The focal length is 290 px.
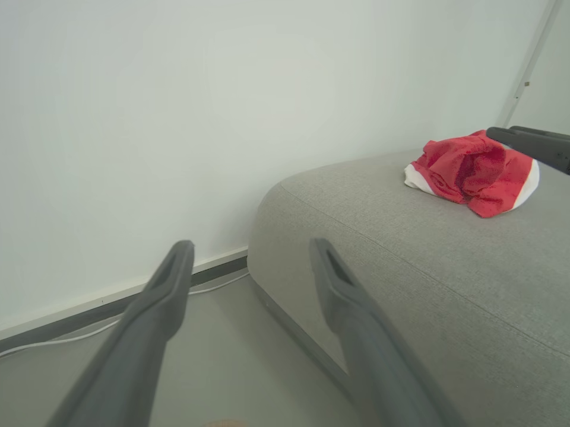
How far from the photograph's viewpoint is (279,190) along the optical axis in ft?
1.940

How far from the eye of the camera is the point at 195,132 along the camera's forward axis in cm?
57.2

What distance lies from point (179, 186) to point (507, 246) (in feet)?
1.872

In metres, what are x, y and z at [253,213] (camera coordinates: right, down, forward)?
(-0.086, -0.002, 0.788)

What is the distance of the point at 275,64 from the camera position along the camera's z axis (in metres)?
0.612

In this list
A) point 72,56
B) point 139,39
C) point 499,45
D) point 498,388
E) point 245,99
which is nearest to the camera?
point 498,388

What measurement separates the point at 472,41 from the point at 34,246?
1365 millimetres

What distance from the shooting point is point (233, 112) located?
23.82 inches

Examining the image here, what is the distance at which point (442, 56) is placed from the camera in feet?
3.137

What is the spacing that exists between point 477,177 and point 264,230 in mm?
377

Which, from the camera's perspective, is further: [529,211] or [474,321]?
[529,211]

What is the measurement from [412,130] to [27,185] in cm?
111.3

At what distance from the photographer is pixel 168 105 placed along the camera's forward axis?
0.515m

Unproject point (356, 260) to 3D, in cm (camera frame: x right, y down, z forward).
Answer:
(10.5, 7.0, 43.6)

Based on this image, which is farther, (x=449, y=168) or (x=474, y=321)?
(x=449, y=168)

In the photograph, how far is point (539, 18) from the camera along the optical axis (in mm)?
1241

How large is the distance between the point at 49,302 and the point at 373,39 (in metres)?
0.959

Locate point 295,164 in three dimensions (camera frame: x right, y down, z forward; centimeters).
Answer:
(3.0, -13.4, 80.0)

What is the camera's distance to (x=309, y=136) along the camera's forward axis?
77.9 centimetres

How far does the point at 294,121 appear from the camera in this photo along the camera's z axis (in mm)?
723

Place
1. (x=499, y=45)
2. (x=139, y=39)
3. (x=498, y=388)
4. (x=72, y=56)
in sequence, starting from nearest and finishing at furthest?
(x=498, y=388) → (x=72, y=56) → (x=139, y=39) → (x=499, y=45)

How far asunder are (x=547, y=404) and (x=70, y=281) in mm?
756

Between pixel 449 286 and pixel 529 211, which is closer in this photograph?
pixel 449 286
